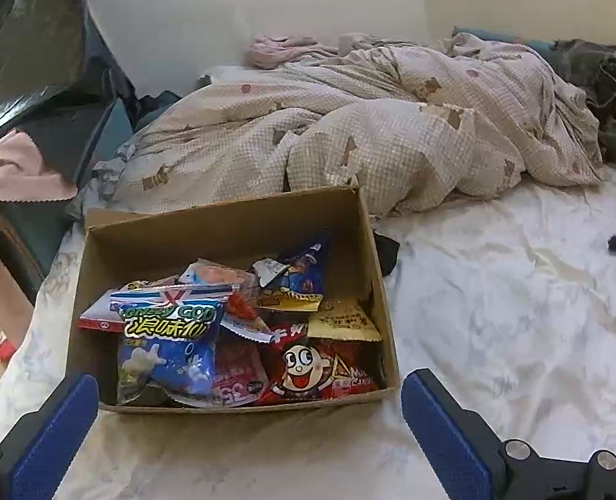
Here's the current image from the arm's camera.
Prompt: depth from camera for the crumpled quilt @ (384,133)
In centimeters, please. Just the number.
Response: 51.0

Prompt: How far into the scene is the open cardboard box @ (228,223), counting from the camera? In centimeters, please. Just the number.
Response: 35.8

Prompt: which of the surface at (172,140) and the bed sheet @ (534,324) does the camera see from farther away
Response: surface at (172,140)

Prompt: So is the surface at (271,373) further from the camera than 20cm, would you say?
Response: Yes.

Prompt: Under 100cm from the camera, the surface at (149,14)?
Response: No.

